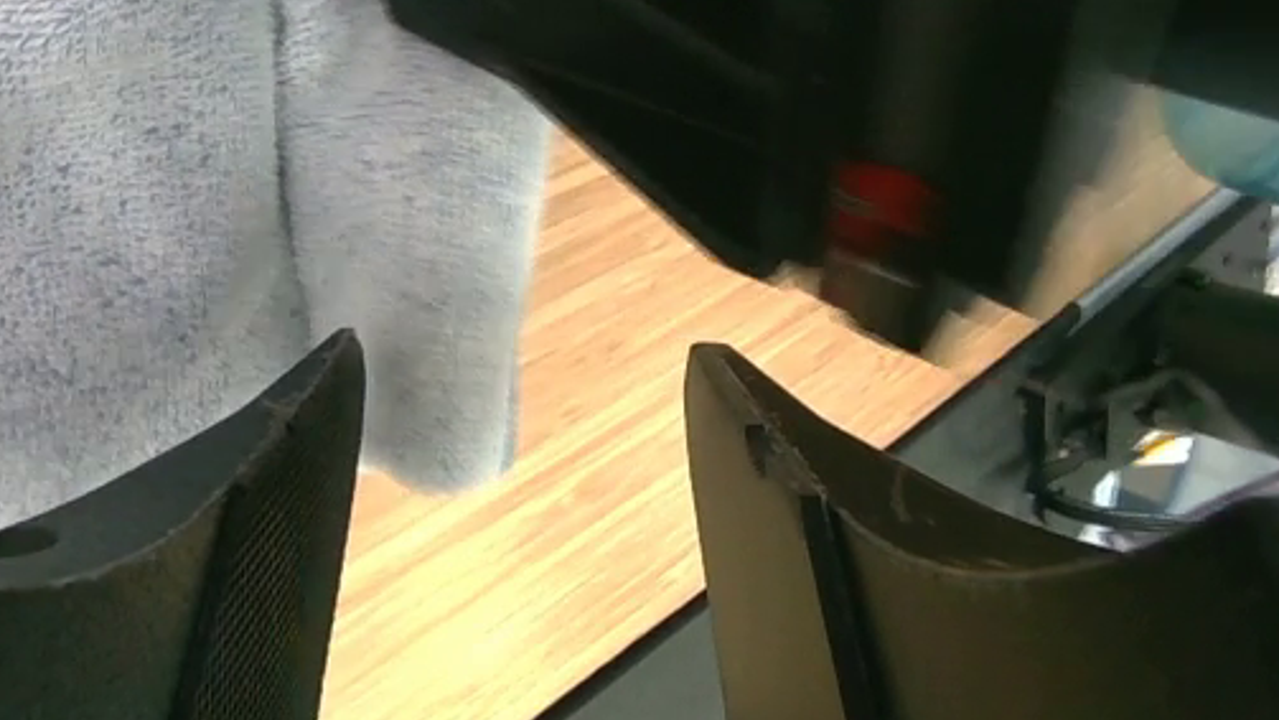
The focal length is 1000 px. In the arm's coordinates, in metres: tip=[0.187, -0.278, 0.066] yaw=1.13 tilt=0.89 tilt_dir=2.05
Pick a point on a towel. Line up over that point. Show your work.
Towel: pixel (100, 136)
Where the gripper would land: (455, 329)
Error right in the image ≈ -0.045 m
Error up in the image ≈ 0.032 m
Image right, in the arm's axes = (cos(yaw), sin(yaw)) = (cos(1.13), sin(1.13)) = (0.427, 0.904)
Image up, in the arm's axes = (-sin(yaw), cos(yaw)) = (-0.904, 0.427)
Move = error right · image right + error up · image up = -0.045 · (0.427, 0.904) + 0.032 · (-0.904, 0.427) = (-0.048, -0.027) m
Target = tip + move = (0.187, -0.278) + (-0.048, -0.027) = (0.139, -0.305) m
Distance to move = √((-0.048)² + (-0.027)²) = 0.055 m
Lined up before moving (within 0.02 m)? 0.055 ≥ 0.02, so no
